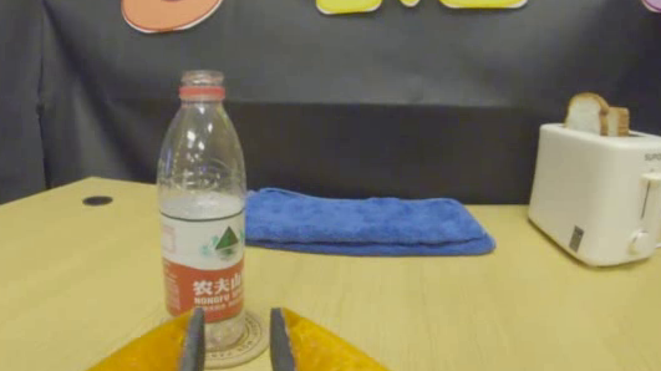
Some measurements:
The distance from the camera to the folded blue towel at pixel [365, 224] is 54.5 cm.
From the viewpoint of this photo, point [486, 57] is 61.5 cm away.
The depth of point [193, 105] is 24.8 cm.
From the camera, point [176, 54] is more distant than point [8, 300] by 46.7 cm.
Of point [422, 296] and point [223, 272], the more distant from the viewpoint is point [422, 296].
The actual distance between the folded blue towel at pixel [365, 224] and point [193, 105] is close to 34.6 cm.
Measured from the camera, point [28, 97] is 83.9 cm away.
